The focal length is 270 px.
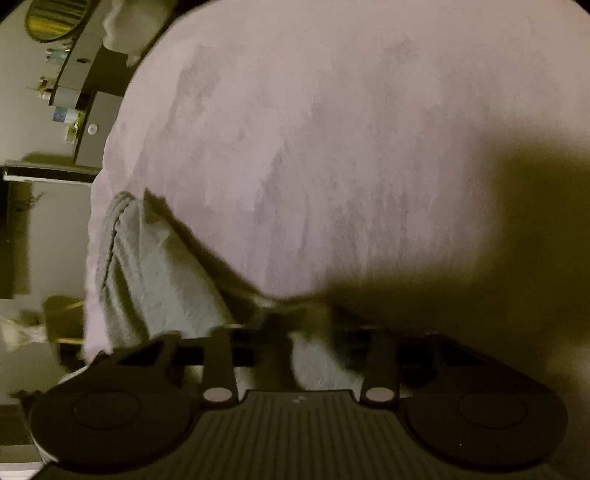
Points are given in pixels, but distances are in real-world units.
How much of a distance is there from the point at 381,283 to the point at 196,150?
7.97 inches

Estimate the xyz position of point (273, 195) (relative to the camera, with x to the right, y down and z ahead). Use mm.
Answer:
(-13, -30, 178)

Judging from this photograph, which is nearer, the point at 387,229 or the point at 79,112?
the point at 387,229

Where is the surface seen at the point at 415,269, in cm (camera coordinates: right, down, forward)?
(5.9, 1.4, 12.1)

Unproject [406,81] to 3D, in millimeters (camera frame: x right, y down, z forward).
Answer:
(66, -93, 129)

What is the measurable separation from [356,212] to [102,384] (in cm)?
13.5

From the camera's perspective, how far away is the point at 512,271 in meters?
0.09

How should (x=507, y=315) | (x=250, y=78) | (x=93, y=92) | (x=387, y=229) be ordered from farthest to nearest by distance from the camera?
(x=93, y=92) → (x=250, y=78) → (x=387, y=229) → (x=507, y=315)

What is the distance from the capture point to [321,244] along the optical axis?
0.15 m

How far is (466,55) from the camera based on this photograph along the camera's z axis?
0.11 meters

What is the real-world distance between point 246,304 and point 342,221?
79mm

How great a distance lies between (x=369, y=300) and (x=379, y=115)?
103 millimetres

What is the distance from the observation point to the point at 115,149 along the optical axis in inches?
16.00

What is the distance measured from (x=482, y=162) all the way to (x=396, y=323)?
9.1 cm

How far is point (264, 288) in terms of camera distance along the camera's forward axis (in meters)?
0.17

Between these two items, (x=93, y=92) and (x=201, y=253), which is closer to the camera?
(x=201, y=253)

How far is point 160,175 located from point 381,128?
24.3 cm

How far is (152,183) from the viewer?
11.28 inches

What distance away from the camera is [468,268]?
0.344 feet

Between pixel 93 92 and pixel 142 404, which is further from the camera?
pixel 93 92

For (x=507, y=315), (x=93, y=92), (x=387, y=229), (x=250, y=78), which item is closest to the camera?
(x=507, y=315)

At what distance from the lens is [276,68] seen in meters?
0.19

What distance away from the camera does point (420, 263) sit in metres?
0.12
